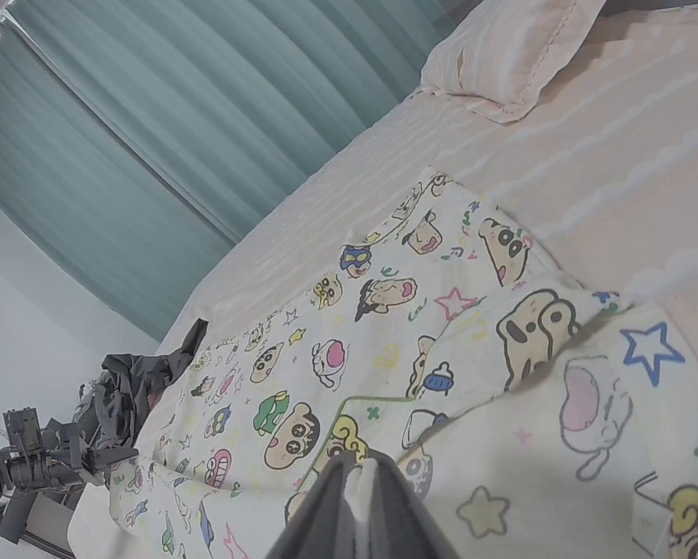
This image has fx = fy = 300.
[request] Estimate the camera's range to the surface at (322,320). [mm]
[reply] around 311 mm
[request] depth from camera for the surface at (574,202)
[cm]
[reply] around 17.8 cm
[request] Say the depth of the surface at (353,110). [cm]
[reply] around 138.5 cm
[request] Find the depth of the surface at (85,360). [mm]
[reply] around 2000 mm
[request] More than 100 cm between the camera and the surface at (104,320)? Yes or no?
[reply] yes
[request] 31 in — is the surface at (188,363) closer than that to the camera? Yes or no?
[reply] yes
